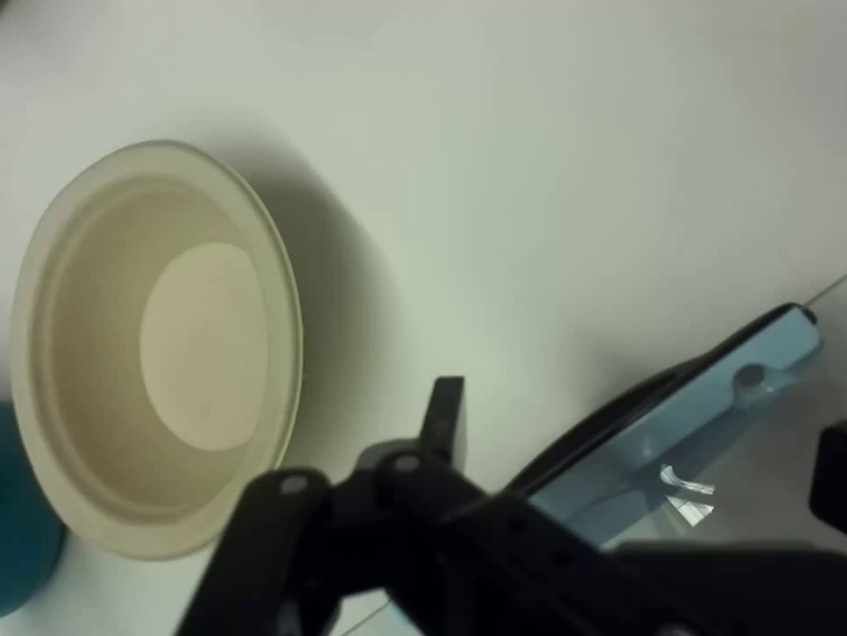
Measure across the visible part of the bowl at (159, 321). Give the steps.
Physical span ~ 15.6 cm
Edge pixels: (157, 141), (157, 558)
Span in pixels = 558 - 141 = 417 px
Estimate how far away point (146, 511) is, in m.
0.25
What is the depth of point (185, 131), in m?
0.29
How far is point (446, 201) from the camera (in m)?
0.23
